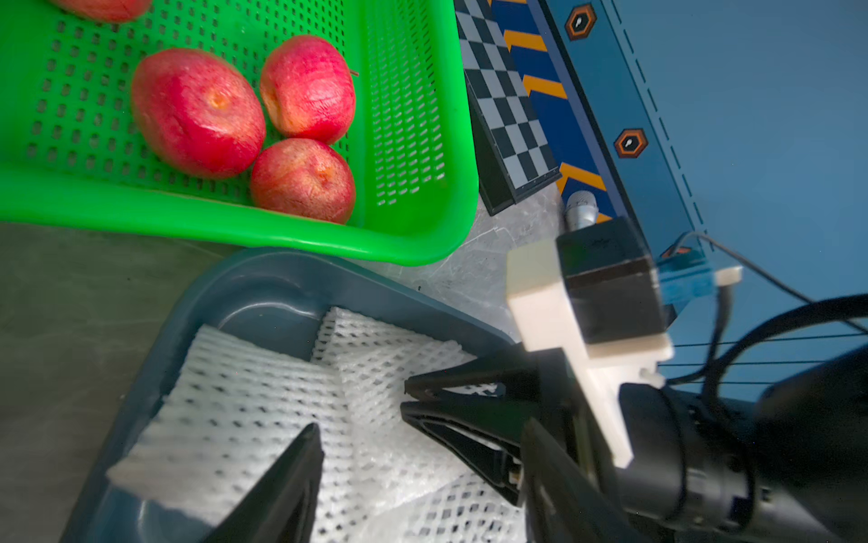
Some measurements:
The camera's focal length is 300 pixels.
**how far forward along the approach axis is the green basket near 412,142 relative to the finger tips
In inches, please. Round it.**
That'd be 8 in.

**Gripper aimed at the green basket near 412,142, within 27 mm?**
No

